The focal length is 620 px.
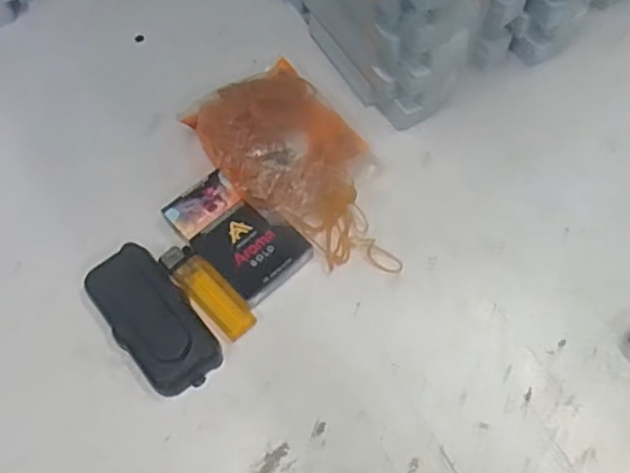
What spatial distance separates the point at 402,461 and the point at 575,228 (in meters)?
0.21

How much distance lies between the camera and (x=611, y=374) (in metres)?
0.40

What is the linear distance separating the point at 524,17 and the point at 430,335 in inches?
10.10

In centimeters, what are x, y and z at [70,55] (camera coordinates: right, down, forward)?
(-20.5, -15.1, 51.7)

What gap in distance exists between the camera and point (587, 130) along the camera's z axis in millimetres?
490

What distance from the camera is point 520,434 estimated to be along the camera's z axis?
38.7cm

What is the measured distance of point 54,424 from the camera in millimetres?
400

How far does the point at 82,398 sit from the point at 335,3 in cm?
33.2

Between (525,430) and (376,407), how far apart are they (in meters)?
0.09

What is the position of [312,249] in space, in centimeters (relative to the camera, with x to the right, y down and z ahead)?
(-0.2, 0.9, 43.3)

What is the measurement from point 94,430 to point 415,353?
0.21 metres

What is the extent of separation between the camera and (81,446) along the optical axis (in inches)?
15.42

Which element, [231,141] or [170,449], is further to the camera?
[231,141]

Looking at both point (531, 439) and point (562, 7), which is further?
point (562, 7)

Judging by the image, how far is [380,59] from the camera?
1.457ft

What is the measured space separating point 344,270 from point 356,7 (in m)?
0.18

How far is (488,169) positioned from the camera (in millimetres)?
476

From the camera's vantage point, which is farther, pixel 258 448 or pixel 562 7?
pixel 562 7

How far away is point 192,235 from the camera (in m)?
0.44

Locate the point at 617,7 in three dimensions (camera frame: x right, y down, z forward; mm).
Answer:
(262, -198, 535)

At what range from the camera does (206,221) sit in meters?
0.44
